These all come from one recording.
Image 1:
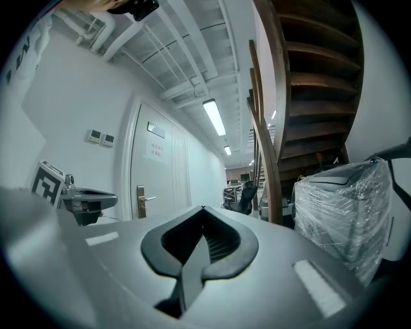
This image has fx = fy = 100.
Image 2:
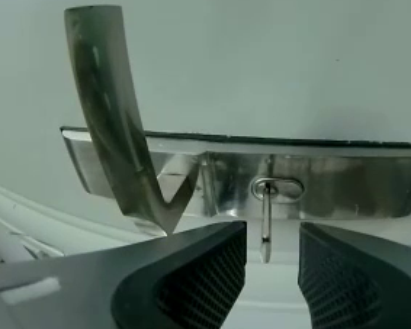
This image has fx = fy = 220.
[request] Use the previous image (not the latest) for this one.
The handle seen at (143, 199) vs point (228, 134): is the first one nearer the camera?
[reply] yes
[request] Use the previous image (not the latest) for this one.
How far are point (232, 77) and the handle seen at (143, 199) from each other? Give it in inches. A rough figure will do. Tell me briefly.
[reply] About 73 inches.
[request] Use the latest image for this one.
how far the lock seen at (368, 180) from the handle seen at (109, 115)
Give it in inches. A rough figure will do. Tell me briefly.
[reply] Roughly 7 inches in a straight line.
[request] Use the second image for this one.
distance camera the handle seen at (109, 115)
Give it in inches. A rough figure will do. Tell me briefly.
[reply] Roughly 4 inches from the viewpoint.
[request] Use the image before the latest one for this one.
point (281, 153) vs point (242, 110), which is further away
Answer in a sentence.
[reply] Point (242, 110) is deeper.
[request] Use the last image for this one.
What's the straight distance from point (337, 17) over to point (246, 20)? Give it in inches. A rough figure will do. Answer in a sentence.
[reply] I'd say 2 inches.
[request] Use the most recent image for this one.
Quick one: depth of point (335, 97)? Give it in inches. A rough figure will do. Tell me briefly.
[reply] Roughly 4 inches.
